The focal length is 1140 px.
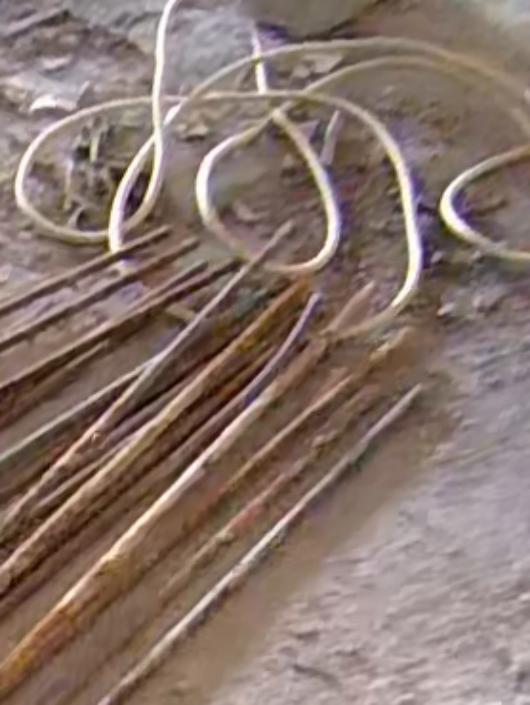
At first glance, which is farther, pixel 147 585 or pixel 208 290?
pixel 208 290

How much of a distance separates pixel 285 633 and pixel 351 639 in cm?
4.2

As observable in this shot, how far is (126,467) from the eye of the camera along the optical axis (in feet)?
2.565

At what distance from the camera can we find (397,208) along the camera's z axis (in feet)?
3.424

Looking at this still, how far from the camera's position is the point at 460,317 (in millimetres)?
949

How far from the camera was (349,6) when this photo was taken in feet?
4.123

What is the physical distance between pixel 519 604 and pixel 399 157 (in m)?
0.478

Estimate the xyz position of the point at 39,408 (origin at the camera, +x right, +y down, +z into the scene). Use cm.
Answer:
(-16.6, 4.1, 82.8)

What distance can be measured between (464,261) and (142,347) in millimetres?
295

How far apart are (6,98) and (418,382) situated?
54.6 cm

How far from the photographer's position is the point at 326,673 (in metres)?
0.693

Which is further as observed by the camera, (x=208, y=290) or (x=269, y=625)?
(x=208, y=290)

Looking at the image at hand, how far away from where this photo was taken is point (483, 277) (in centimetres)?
98.8

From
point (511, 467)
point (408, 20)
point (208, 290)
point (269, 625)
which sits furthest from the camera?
point (408, 20)

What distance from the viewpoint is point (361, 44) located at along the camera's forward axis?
1.202 meters

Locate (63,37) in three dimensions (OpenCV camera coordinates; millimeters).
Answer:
(-215, -333, 1246)

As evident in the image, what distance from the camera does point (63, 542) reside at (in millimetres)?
737

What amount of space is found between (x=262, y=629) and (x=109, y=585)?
0.101 metres

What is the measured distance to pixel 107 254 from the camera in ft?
3.237

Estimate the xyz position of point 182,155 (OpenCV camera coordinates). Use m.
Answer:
(-0.079, -0.183, 1.098)

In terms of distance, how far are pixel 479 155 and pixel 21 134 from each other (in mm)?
434

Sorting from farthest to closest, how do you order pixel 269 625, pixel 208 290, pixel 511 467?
pixel 208 290 → pixel 511 467 → pixel 269 625

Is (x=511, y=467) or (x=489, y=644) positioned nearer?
(x=489, y=644)
